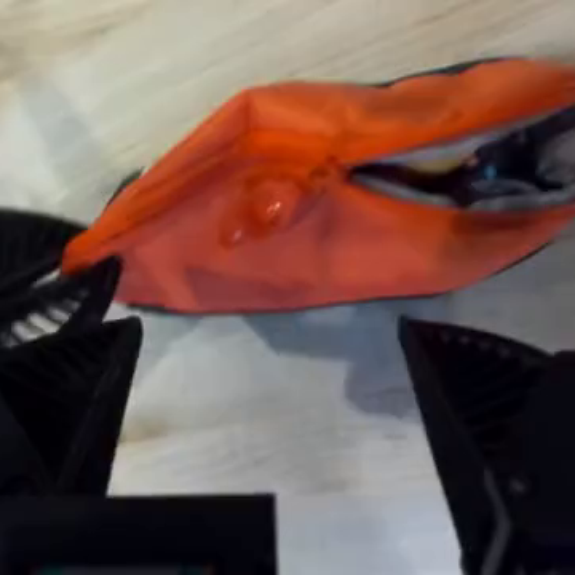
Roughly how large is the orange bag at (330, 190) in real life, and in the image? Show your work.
Real span ~ 17.4 cm
Edge pixels: (100, 216), (567, 165)
Span in pixels = sqrt((567 - 100)**2 + (216 - 165)**2) = 470 px
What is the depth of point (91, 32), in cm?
33.0
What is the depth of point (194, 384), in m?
0.330
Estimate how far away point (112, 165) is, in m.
0.336
